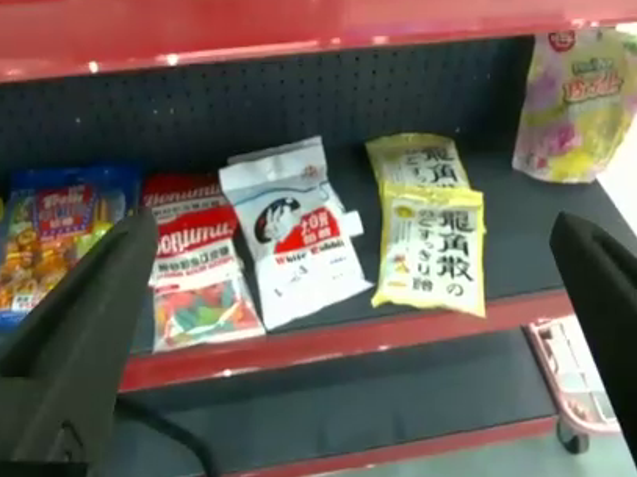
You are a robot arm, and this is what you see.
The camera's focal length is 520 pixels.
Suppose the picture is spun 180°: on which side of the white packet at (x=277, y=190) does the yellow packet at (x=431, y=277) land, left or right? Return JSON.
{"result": "left"}

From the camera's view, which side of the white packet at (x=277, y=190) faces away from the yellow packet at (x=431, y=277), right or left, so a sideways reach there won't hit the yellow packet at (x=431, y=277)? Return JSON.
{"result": "left"}

